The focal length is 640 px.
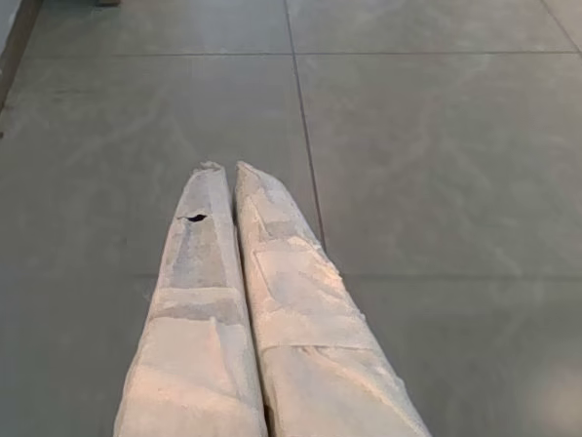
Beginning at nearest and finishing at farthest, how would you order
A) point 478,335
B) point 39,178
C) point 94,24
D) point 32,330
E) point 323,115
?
1. point 32,330
2. point 478,335
3. point 39,178
4. point 323,115
5. point 94,24

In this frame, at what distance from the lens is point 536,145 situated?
4.109 ft

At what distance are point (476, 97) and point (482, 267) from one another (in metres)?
0.452

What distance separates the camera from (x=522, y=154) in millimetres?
1231

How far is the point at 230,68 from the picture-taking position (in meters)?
1.351

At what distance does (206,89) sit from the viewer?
129.4 cm

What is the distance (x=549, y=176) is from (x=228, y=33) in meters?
0.727

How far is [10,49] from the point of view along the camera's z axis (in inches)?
49.08

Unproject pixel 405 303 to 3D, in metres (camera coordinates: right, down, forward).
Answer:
(0.159, 0.125, 0.969)

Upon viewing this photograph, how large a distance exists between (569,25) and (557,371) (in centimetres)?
95.4

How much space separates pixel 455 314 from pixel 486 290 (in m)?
0.073

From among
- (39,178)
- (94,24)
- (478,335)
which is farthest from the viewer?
(94,24)

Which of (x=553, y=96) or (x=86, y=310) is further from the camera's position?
(x=553, y=96)

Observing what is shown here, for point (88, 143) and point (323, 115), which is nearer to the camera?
point (88, 143)

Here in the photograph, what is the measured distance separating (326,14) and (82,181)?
0.770 m

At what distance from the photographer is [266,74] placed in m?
1.349

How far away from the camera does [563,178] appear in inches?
47.15

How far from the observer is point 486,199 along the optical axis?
1.140m

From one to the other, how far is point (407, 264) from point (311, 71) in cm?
53.2

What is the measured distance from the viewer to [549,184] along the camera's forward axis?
3.878 feet

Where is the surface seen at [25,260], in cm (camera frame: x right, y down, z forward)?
(-41.6, 6.8, 94.0)

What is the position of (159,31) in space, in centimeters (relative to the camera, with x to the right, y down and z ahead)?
(-30.7, -43.2, 143.8)
